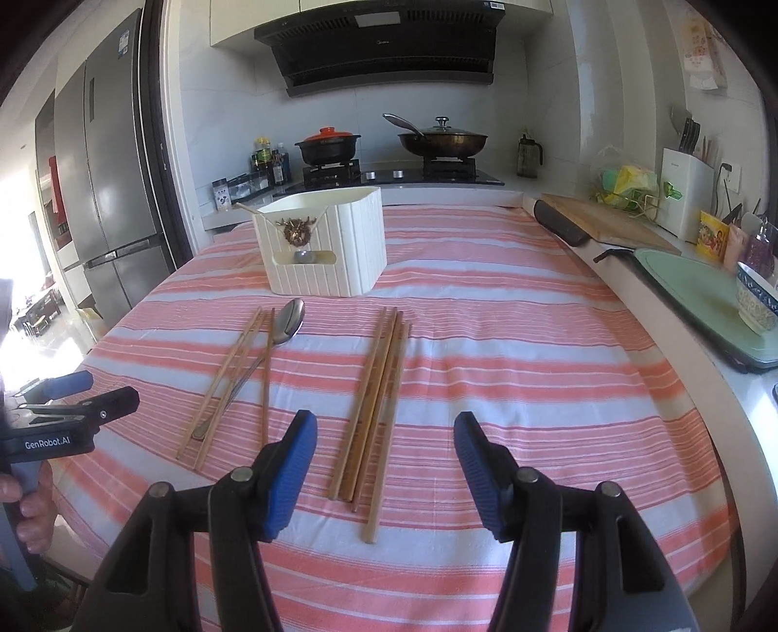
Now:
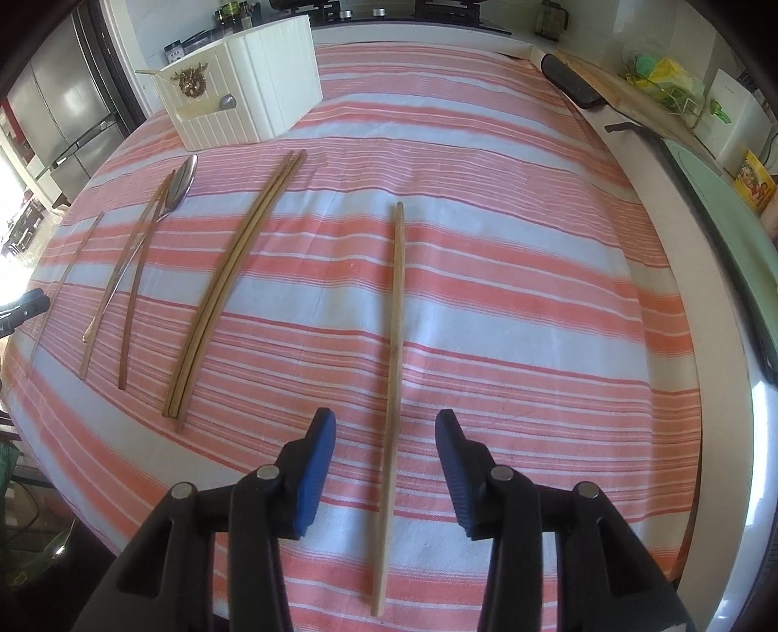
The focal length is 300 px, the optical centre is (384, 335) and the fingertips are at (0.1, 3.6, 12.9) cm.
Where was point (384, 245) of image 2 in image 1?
[481, 373]
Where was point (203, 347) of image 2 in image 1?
[369, 447]
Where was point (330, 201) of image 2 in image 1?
[431, 346]
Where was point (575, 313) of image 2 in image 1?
[603, 391]
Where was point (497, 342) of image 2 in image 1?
[564, 417]
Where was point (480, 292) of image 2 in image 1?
[546, 392]
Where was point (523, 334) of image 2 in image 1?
[577, 410]
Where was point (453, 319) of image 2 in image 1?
[536, 410]
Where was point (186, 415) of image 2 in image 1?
[361, 498]
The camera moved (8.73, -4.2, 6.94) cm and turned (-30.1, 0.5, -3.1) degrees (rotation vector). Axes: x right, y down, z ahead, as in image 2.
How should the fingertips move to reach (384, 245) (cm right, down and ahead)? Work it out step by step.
In image 1: (481, 373)
Lens distortion: small
Corrected for the turn = (481, 373) rotated by (30.1, -0.5, 3.1) degrees = (487, 214)
Shift in x = 487 - 384 = 103 px
Pixels from centre = 487 - 384 = 103 px
Depth = (focal length * move right - pixels from centre * move ahead) / shift = (300 * 8.73 - 103 * 6.94) / 103 = (2619 - 714.82) / 103 = 1904.18 / 103 = 18.5 cm
Right of the camera: about 0.0 cm
Down from the camera: about -5.8 cm
From the fingertips = (right, down, depth) - fingertips = (0.0, -5.8, 18.5) - (0.1, 3.6, 12.9) = (-0.1, -9.4, 5.6) cm
Would the fingertips close on that exact spot? no
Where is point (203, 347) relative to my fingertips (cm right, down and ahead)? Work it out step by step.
In image 1: (369, 447)
Lens distortion: too large to triangulate
Depth by eye: about 15.3 cm
Right of the camera: about -10.6 cm
Down from the camera: about 0.7 cm
From the fingertips = (right, down, depth) - fingertips = (-10.6, 0.7, 15.3) - (0.1, 3.6, 12.9) = (-10.7, -2.9, 2.4) cm
Would the fingertips close on that exact spot? no
